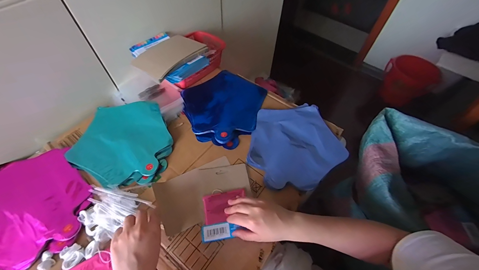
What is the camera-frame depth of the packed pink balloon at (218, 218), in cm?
42.8
